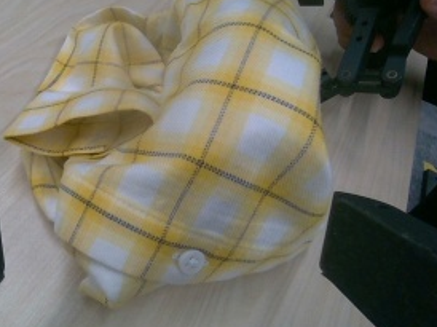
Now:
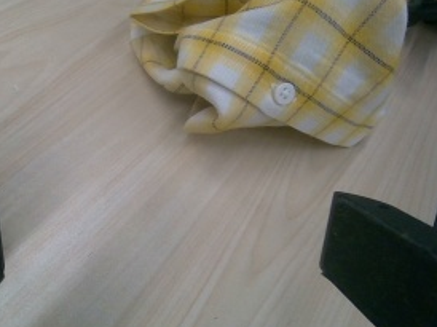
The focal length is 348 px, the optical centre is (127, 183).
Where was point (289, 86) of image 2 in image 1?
[196, 254]
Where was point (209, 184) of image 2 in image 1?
out of view
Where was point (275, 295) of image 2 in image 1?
out of view
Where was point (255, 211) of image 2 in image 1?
out of view
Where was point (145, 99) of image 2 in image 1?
[38, 236]
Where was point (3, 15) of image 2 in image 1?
out of view
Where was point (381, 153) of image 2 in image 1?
hidden
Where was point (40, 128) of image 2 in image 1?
out of view
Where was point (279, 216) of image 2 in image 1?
out of view
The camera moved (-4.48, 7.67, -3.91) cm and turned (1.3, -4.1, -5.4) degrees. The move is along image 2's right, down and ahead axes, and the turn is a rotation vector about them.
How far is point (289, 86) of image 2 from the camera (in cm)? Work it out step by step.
In image 1: (196, 254)
Lens distortion: small
Without the rotation = (196, 254) rotated by (-1.3, 4.1, 5.4) degrees = (215, 271)
Disparity in y = 271 − 86 = 185 px
Pixels from centre = 271 − 183 = 88 px
Depth = (focal length × move down − pixels from centre × move ahead) / disparity = (348 × 7.67 − 88 × (-3.91)) / 185 = (2669.16 − (-344.08)) / 185 = 3013.24 / 185 = 16.3 cm
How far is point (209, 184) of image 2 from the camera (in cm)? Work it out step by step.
In image 1: out of view, so can't triangulate
Estimated depth ≈ 18.6 cm
